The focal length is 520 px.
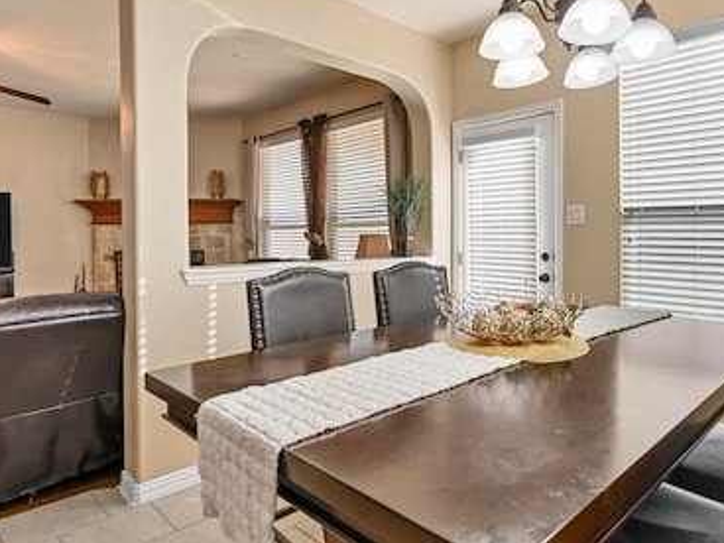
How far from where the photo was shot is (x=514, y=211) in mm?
3553

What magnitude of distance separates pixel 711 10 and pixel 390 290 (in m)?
2.27

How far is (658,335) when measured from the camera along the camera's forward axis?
1773 millimetres

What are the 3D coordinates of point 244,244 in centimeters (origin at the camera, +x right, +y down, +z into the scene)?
(-135, -35, 666)

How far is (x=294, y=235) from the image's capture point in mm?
5877

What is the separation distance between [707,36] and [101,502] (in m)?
3.83

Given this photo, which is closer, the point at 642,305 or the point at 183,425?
the point at 183,425

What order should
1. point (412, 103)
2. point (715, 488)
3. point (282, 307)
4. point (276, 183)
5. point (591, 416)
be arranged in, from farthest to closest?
1. point (276, 183)
2. point (412, 103)
3. point (282, 307)
4. point (715, 488)
5. point (591, 416)

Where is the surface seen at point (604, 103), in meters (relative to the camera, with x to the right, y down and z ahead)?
(1.50, -1.04, 2.92)

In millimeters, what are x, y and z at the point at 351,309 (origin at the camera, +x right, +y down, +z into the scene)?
(-25, 157, 2259)

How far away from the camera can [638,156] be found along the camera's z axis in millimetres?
2808

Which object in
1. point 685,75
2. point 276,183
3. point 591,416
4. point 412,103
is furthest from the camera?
point 276,183

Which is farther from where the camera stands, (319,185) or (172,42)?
(319,185)

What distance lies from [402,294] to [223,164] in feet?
15.9

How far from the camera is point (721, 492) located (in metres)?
1.29

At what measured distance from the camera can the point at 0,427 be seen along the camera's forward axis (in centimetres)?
262

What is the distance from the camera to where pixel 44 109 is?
6.45 m

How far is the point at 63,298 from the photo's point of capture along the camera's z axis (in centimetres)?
269

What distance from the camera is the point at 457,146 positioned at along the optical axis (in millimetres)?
3912

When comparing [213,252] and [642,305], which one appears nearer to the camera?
[642,305]

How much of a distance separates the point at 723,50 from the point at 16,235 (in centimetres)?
689

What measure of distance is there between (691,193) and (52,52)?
4896mm

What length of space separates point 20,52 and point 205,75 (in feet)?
4.41
